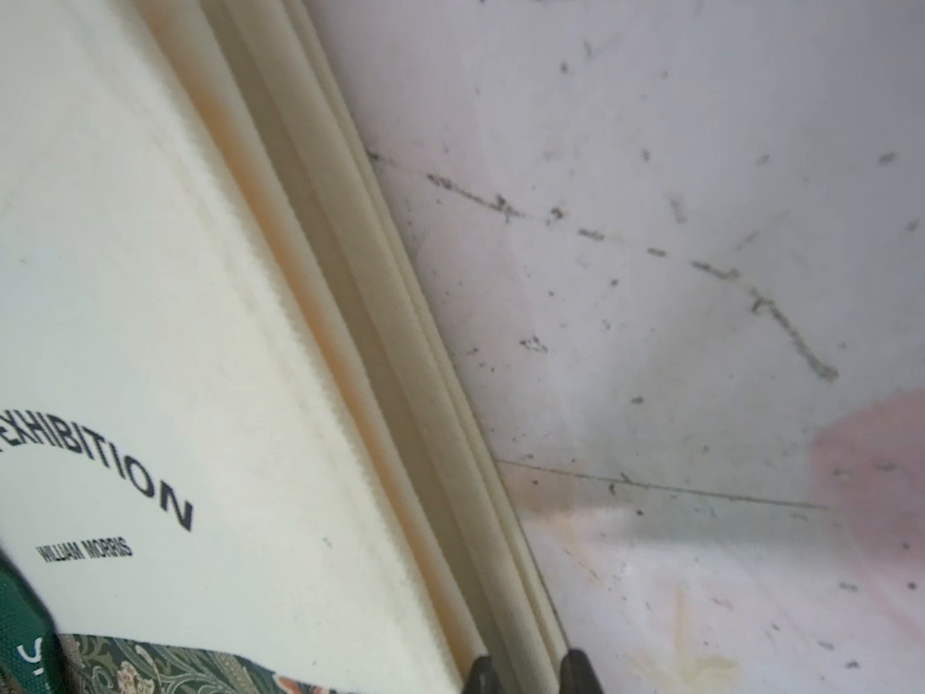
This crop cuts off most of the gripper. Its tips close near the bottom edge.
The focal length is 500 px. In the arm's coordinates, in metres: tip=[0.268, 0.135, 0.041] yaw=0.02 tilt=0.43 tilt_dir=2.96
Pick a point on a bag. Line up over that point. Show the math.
Bag: pixel (87, 309)
Going straight down, the gripper lands at: (576, 579)
Gap right in the picture ≈ -0.102 m
Gap up in the picture ≈ 0.059 m
Picture right, in the arm's axes = (cos(yaw), sin(yaw)) = (cos(0.02), sin(0.02)) = (1.000, 0.020)
Picture up, in the arm's axes = (-sin(yaw), cos(yaw)) = (-0.020, 1.000)
Move = gap right × picture right + gap up × picture up = -0.102 × (1.000, 0.020) + 0.059 × (-0.020, 1.000) = (-0.103, 0.057) m
Goal = tip + move = (0.268, 0.135) + (-0.103, 0.057) = (0.165, 0.192) m
Distance to move = √((-0.103)² + 0.057²) = 0.118 m
Lined up before moving (within 0.02 m)? 0.118 ≥ 0.02, so no
